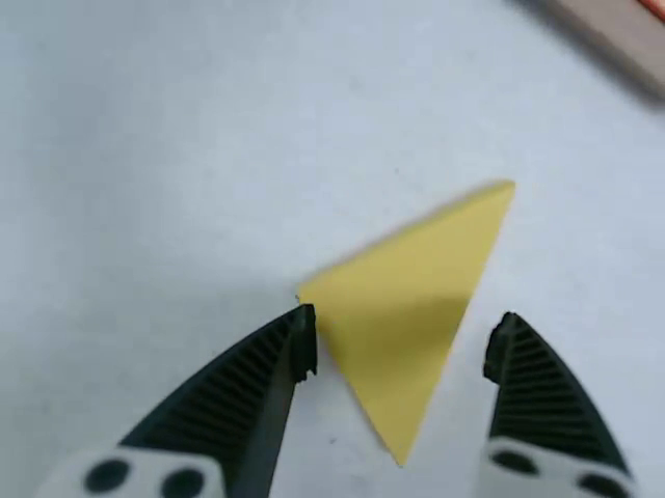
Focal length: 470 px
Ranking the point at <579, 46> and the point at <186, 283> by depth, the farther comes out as the point at <186, 283>.
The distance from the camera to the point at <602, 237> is 5.4 inches.
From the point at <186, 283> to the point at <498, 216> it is 3.9 inches.
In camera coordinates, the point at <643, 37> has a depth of 4.6 inches.
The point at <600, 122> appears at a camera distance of 5.0 inches.
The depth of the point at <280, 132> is 5.3 inches.
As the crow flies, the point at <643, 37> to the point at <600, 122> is 0.9 inches.
